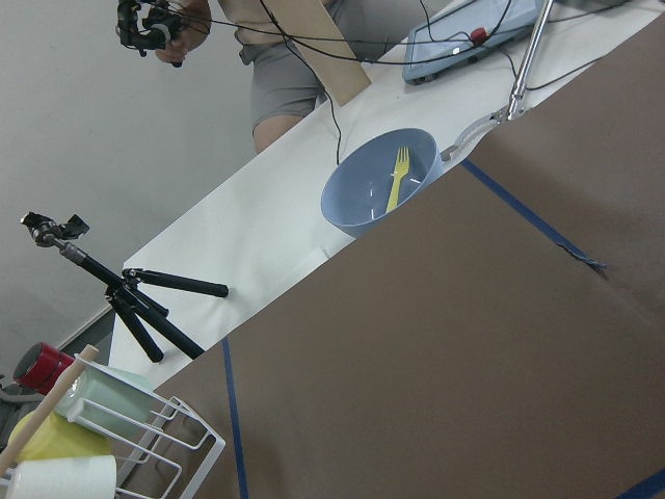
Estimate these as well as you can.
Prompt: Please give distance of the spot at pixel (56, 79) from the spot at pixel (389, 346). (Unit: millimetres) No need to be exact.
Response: 2169 mm

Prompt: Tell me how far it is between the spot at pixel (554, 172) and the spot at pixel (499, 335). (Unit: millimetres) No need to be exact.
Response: 198 mm

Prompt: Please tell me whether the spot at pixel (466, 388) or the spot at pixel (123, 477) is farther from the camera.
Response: the spot at pixel (123, 477)

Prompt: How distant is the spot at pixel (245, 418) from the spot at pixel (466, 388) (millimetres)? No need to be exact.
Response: 262 mm

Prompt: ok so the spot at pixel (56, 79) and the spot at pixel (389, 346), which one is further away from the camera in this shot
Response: the spot at pixel (56, 79)

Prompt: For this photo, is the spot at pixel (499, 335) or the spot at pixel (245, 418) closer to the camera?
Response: the spot at pixel (499, 335)

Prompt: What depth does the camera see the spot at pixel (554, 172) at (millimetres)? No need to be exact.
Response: 514 mm

